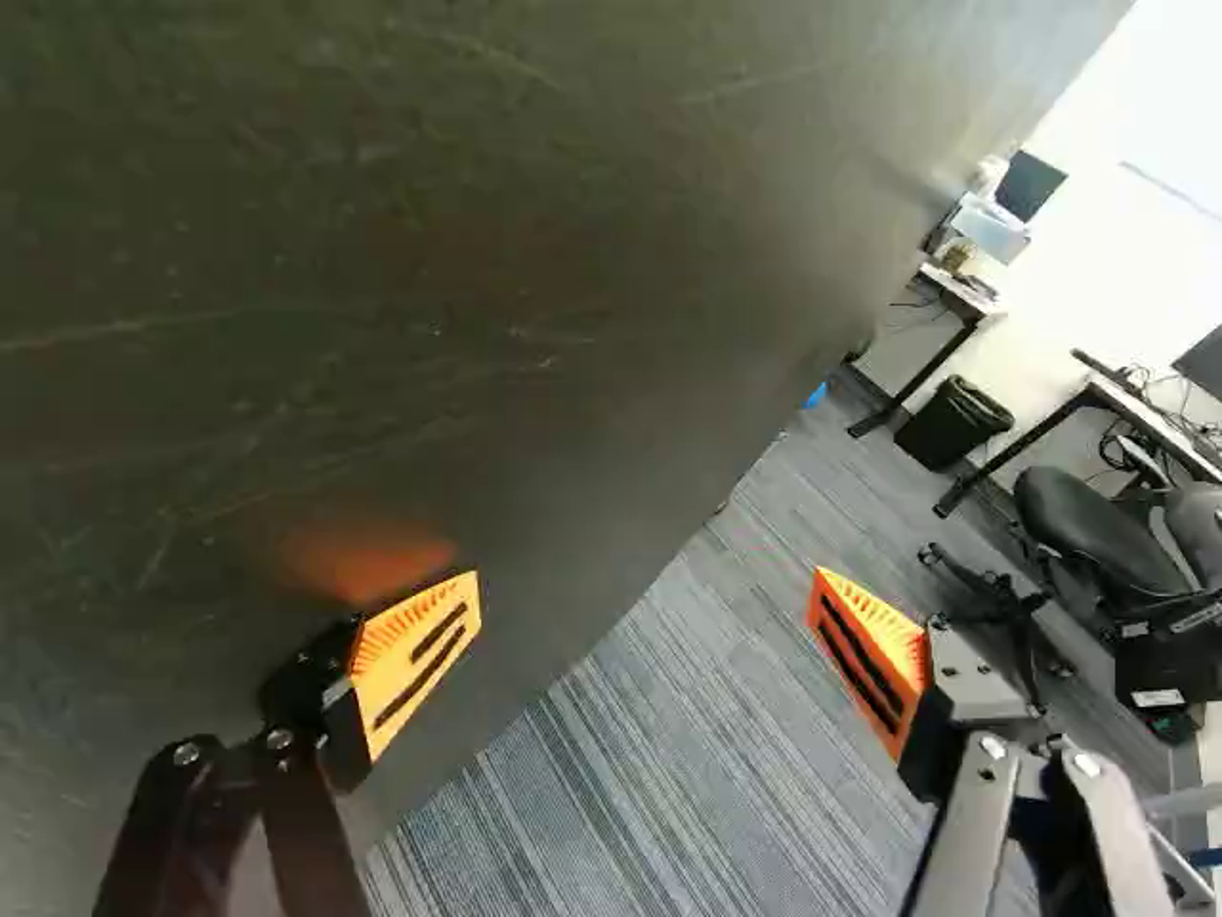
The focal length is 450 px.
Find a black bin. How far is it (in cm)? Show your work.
Pixel: (961, 415)
Endpoints: (926, 403), (974, 447)
Size in the image = sqrt((974 - 926)**2 + (447 - 403)**2) = 65 px
Physical size ~ 32.2 cm
Depth = focal length * physical size / size in the image = 450 * 32.2 / 65 = 222.9 cm
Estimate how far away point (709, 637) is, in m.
1.180
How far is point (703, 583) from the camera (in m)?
1.294
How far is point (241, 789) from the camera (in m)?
0.097
